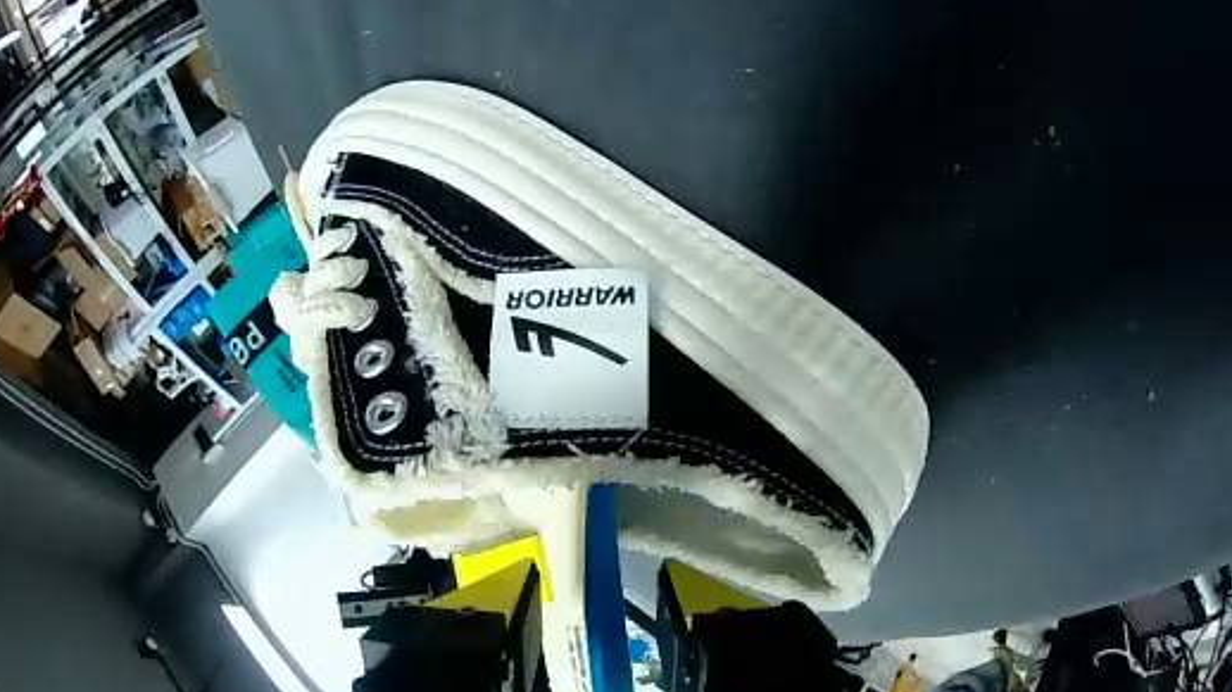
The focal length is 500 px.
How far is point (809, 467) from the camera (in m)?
0.092
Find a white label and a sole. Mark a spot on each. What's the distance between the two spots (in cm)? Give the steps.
White label: pixel (569, 329), depth ~ 10.2 cm
Sole: pixel (812, 372), depth ~ 9.1 cm
Gap in the image plane ~ 4.8 cm
Depth gap = 10.2 - 9.1 = 1.1 cm
Distance = sqrt(gap in the image plane**2 + depth gap**2) = sqrt(4.8**2 + 1.1**2) = 4.9 cm
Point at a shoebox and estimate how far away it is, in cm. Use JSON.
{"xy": [267, 250], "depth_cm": 48.3}
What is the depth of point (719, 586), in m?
0.090
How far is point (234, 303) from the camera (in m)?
0.446
